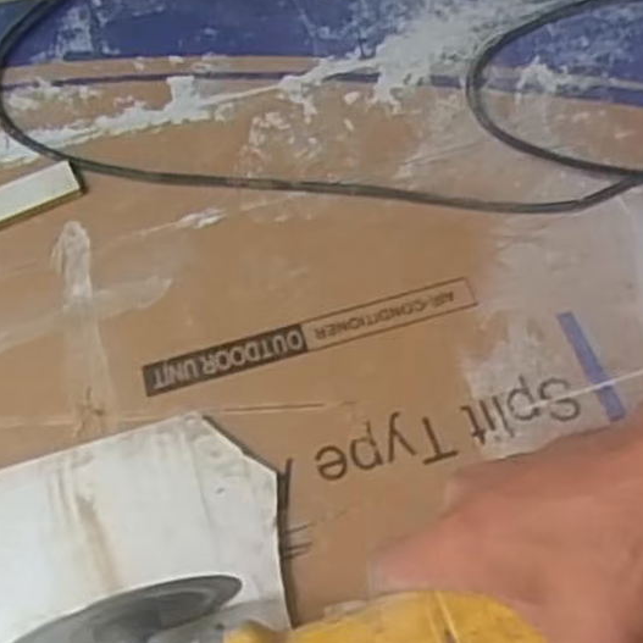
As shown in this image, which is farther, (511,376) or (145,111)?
(145,111)

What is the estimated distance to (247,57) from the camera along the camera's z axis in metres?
0.627

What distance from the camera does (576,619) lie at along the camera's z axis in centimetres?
36.6

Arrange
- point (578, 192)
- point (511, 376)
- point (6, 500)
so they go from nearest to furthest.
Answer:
point (6, 500) → point (511, 376) → point (578, 192)

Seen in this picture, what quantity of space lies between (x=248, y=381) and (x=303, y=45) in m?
0.262

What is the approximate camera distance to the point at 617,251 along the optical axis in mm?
567

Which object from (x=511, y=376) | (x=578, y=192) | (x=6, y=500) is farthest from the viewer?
(x=578, y=192)

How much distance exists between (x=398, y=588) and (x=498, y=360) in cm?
17.0

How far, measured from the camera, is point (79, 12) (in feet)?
2.093

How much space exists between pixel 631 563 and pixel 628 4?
1.496 ft

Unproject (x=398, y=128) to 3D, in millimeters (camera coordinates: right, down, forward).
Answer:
(53, -134, 606)

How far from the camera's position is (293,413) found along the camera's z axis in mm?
518

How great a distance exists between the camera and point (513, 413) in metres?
0.520

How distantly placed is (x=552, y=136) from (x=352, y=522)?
29.2 cm

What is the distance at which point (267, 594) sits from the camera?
18.39 inches

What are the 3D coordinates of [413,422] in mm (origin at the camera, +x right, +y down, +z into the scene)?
(51, 53, 518)

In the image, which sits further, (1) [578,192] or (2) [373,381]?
(1) [578,192]

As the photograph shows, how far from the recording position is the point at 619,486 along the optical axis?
36.9cm

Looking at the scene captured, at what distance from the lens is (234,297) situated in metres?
0.549

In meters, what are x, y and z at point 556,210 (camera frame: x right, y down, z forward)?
(0.152, -0.073, 0.577)

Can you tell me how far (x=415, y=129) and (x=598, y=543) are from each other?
1.060 ft

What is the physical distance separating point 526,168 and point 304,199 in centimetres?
15.1
